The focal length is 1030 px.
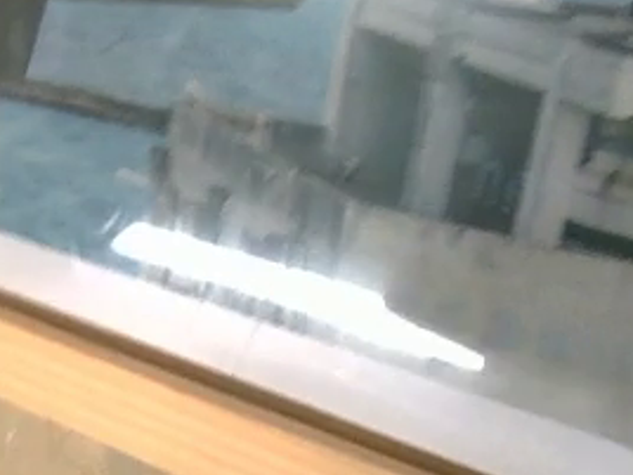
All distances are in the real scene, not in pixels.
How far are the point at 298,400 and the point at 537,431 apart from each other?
0.164ft

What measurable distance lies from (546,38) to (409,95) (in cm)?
2.6

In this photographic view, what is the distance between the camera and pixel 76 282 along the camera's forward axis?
23.8 cm

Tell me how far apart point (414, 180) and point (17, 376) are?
0.353ft

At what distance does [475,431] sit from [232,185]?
0.070m

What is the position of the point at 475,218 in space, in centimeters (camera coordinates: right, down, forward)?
(2.8, -0.3, 19.1)

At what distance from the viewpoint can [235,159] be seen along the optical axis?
21.3 cm

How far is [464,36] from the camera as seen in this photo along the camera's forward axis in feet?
0.614

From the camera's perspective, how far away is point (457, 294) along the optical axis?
0.196 m

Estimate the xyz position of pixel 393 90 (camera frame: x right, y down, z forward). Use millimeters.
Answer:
(13, -26, 195)

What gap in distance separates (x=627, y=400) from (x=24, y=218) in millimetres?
141

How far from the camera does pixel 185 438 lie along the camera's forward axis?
219 millimetres

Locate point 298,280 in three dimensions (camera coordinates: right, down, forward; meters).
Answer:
(-0.004, 0.009, 0.209)

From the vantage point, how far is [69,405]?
23.3 cm

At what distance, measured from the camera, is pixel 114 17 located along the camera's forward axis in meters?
0.221

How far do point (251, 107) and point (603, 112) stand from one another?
2.67 inches

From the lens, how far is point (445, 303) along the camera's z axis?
7.75 inches

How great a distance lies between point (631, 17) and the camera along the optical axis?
17.4 centimetres
